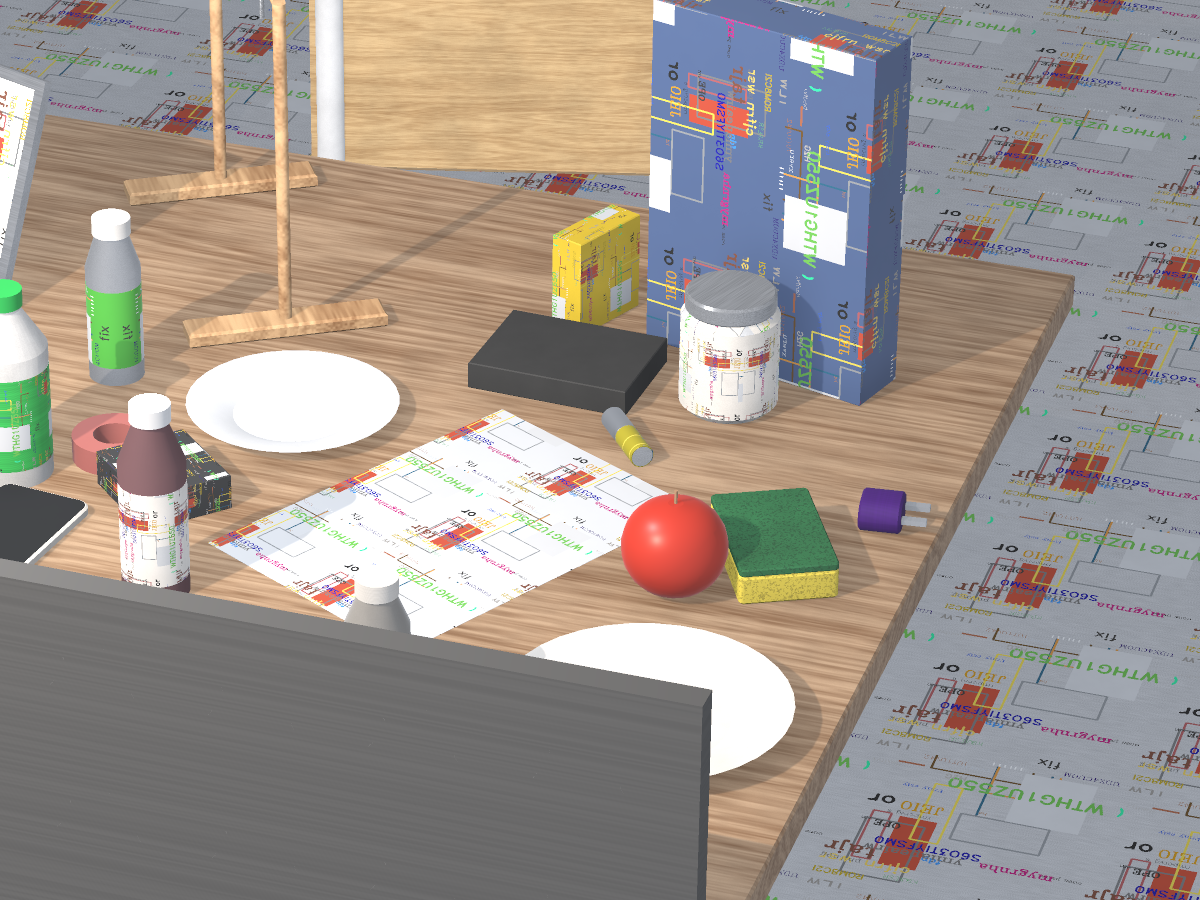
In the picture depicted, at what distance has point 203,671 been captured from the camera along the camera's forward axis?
2832 millimetres

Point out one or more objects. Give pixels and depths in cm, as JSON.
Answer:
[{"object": "jar", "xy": [729, 347], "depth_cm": 349.5}]

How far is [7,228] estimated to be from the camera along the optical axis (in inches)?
143.69

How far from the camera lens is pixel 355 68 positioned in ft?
15.18

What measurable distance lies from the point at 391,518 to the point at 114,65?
2.88 metres

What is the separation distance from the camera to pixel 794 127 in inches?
137.25

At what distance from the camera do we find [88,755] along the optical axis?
2891mm

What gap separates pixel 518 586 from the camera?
3317 mm

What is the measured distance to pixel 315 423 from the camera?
351.7 cm

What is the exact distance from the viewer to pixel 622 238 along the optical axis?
143.90 inches

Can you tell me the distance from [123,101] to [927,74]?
1.08 m

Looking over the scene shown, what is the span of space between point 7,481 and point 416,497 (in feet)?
1.00

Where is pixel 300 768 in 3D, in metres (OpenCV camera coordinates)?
(-0.185, 0.197, 2.843)

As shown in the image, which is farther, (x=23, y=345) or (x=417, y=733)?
(x=23, y=345)

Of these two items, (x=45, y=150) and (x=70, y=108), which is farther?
(x=70, y=108)

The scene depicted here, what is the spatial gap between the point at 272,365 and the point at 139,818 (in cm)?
74.3

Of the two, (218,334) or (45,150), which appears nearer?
(218,334)

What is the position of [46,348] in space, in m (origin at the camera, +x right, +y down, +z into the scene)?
(-0.409, -0.075, 3.402)
